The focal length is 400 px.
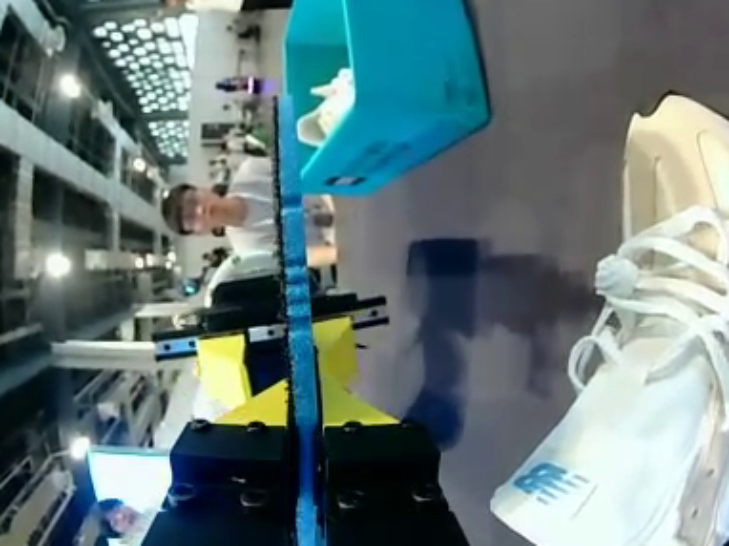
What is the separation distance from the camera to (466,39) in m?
0.343

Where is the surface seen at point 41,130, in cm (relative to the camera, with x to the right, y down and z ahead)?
(-506.7, -217.3, 452.9)

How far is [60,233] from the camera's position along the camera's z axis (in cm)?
535.1

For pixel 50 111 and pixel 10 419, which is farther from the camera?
pixel 50 111

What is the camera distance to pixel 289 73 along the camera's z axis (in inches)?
25.01

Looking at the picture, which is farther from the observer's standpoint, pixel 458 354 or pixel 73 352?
pixel 73 352

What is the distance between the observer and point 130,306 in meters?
6.775

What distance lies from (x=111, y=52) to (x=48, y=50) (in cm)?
134.6

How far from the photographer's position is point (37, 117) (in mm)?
4464

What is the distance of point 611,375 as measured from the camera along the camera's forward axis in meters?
0.132

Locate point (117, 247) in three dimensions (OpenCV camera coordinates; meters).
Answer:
(-4.646, -0.411, 6.563)

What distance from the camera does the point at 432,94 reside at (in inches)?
12.86

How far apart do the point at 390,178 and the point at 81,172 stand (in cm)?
731.1

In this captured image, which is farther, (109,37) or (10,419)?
(109,37)

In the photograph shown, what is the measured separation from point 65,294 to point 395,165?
722.7cm

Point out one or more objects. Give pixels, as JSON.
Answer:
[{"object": "insole", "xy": [287, 224]}]

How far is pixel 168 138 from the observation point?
666.8 cm

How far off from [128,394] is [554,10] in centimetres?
768.3
